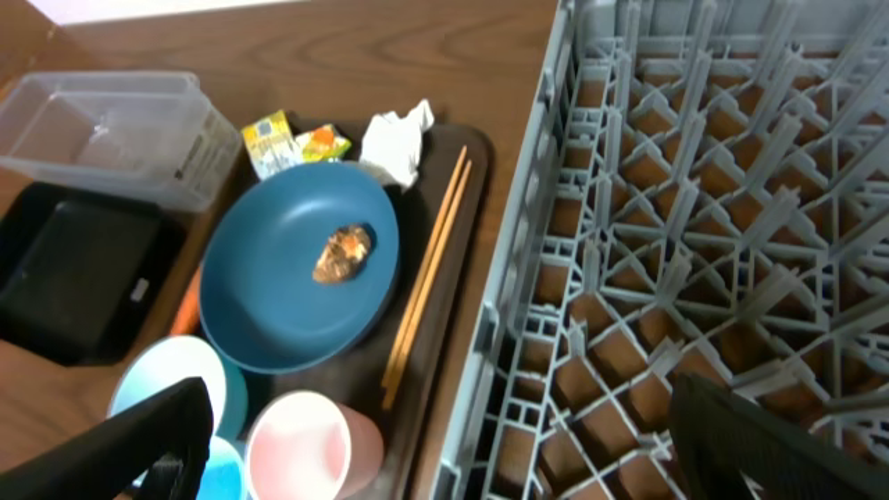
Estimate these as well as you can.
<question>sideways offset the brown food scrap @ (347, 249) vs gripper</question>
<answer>8.9 cm to the left</answer>
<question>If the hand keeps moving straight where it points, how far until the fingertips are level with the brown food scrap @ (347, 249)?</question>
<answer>31.2 cm</answer>
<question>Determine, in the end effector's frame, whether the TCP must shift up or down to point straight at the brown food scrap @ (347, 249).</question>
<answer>down</answer>
